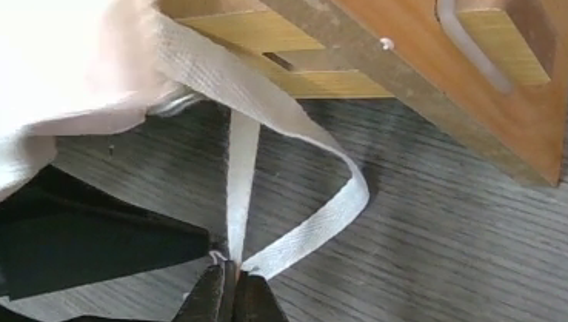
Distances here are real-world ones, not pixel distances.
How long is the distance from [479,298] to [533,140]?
5.1 cm

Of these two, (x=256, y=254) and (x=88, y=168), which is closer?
(x=256, y=254)

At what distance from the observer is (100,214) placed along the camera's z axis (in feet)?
0.63

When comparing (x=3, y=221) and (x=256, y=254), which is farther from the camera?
(x=256, y=254)

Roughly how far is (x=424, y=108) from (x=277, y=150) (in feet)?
0.37

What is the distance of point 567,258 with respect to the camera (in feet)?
0.57

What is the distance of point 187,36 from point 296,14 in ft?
0.16

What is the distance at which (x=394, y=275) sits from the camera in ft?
0.65

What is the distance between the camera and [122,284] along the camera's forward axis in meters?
0.26

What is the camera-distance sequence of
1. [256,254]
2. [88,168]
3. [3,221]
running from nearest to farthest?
[3,221] < [256,254] < [88,168]

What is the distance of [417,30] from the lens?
10.2cm

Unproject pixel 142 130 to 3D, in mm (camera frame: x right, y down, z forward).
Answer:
(-58, -12, 271)

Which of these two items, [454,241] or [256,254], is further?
[256,254]

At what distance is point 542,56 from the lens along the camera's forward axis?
0.12 meters

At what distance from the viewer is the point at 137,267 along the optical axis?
0.22 metres

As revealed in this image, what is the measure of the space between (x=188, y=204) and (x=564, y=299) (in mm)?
133

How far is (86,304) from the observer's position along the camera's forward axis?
0.874ft

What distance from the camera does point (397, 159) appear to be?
0.21m

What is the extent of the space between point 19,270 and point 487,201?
0.14 meters

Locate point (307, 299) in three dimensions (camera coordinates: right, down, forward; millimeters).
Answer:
(7, 45, 213)

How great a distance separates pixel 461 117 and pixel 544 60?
1.8 cm

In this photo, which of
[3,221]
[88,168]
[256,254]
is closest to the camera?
[3,221]

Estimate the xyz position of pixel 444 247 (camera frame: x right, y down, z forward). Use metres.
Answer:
(0.046, 0.025, 0.193)
